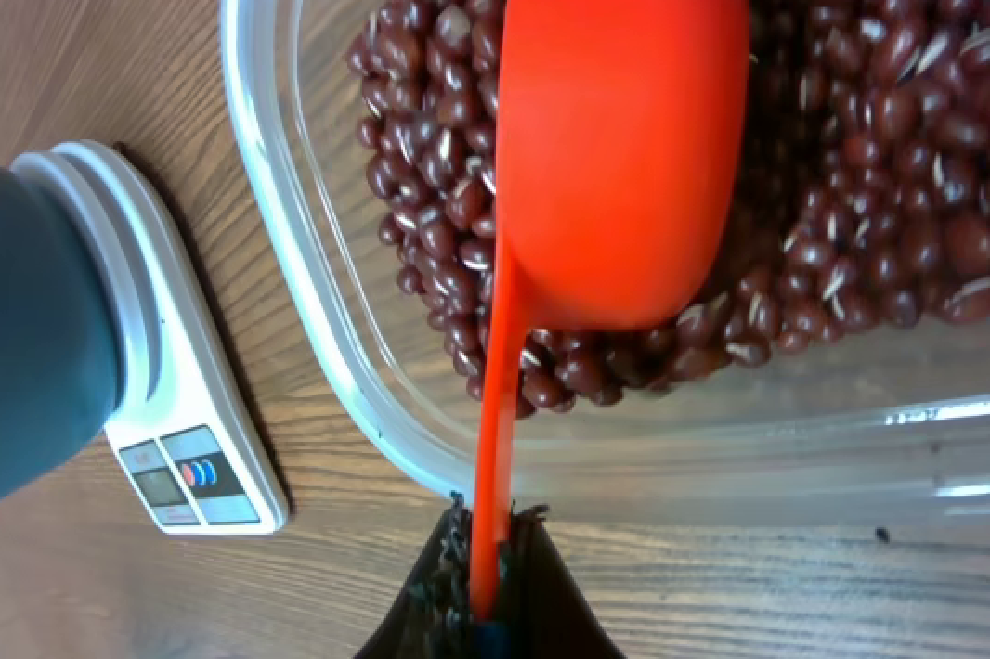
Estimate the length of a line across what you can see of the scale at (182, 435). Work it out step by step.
Real size ~ 21.2 cm
Opposite edges: (65, 143), (222, 533)
Size in the image = sqrt((222 - 65)**2 + (533 - 143)**2) = 420 px
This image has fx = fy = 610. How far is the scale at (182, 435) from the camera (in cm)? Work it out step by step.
Depth = focal length * real size / size in the image = 610 * 21.2 / 420 = 30.8 cm
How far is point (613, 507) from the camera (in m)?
0.178
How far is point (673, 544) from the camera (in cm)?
16.9
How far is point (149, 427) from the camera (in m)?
0.326
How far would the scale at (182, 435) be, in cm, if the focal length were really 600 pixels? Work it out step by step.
Depth = focal length * real size / size in the image = 600 * 21.2 / 420 = 30.3 cm
